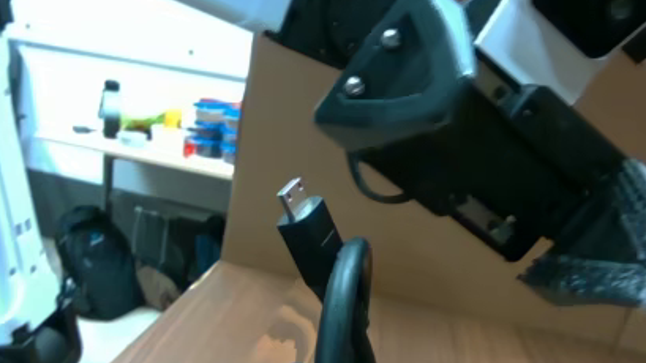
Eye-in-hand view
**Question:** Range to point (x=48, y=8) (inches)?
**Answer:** 97.9 in

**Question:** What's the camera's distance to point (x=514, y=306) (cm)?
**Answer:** 82.1 cm

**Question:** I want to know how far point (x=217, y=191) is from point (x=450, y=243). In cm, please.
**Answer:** 173.0 cm

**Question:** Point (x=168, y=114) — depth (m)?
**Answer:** 2.098 m

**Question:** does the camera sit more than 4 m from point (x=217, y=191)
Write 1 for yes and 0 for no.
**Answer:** 0

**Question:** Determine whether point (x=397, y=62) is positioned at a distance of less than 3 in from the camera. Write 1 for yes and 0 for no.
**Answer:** 0

